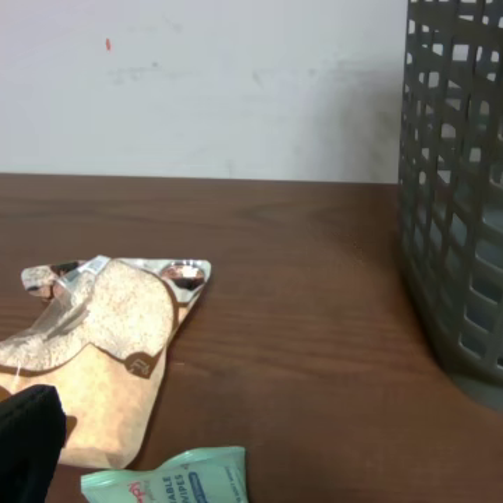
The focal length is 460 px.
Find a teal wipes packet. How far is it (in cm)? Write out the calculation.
Pixel: (200, 477)
Opposite edges: (84, 475), (243, 475)
Span in the image = 243 - 84 = 159 px
Real span ~ 8.2 cm
Depth = focal length * real span / span in the image = 460 * 8.2 / 159 = 23.7 cm
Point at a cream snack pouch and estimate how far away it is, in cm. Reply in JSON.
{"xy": [88, 351], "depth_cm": 30.9}
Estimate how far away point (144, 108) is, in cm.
56.7
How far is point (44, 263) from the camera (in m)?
0.439
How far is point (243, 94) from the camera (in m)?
0.553
